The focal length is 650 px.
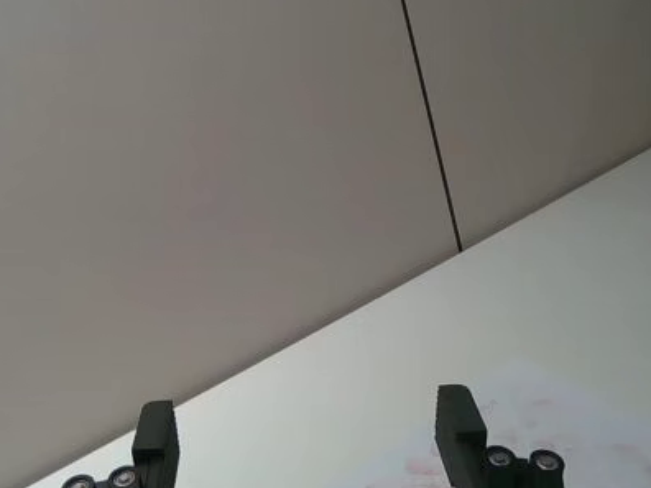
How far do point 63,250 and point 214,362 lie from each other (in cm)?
14.3

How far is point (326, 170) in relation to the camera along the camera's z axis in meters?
0.51

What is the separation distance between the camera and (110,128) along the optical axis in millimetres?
406

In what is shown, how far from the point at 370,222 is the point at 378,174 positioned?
0.04 m

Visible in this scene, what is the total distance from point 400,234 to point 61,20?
12.29 inches

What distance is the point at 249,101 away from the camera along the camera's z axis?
0.46 meters

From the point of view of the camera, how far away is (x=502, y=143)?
598 millimetres

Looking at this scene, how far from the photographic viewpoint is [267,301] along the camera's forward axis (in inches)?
19.82

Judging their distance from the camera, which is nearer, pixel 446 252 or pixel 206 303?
pixel 206 303

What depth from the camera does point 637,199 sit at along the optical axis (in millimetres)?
540

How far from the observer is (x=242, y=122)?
45.8 centimetres

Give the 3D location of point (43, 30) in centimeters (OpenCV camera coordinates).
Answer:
(-16.8, -12.8, 36.7)

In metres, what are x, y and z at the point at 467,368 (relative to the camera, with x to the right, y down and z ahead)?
(0.084, 0.074, 0.398)

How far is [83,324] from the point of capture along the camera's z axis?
434 millimetres

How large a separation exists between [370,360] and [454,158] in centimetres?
22.7

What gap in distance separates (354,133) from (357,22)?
0.283ft

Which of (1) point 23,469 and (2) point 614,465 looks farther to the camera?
(1) point 23,469

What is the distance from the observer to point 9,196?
383 millimetres

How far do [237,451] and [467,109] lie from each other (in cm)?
35.4

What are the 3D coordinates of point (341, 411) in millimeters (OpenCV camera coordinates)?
(8, 97, 383)

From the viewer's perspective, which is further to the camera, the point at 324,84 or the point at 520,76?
the point at 520,76

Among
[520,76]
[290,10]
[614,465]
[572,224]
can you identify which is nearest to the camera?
[614,465]

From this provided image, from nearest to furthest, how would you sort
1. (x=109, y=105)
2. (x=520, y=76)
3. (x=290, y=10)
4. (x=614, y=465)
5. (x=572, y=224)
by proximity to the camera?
(x=614, y=465)
(x=109, y=105)
(x=290, y=10)
(x=572, y=224)
(x=520, y=76)
